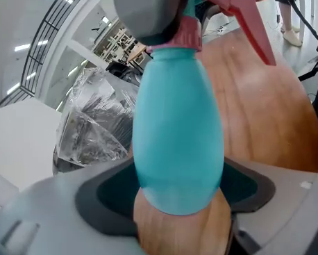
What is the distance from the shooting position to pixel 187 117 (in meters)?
0.050

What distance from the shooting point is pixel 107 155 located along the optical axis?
2.009 ft

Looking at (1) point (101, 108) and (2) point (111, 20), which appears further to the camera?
(2) point (111, 20)

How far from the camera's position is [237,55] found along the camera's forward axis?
0.211 meters

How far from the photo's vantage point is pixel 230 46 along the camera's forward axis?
9.23 inches

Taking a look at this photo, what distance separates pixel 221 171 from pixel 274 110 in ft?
0.668

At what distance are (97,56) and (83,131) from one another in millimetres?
3261

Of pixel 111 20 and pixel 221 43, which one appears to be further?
pixel 111 20

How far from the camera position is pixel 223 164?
0.066 meters

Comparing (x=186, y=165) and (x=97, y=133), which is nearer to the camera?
(x=186, y=165)

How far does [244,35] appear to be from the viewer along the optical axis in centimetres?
19.8

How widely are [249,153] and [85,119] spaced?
22.34 inches

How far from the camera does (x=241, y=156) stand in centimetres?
16.9

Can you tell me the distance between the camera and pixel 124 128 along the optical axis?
2.043 feet

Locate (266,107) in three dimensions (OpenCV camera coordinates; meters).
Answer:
(0.219, -0.031, 0.146)

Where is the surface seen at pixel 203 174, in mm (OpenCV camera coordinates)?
(25, 29, 58)

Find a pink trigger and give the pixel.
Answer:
(248, 20)

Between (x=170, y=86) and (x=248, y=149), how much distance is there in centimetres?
21.3
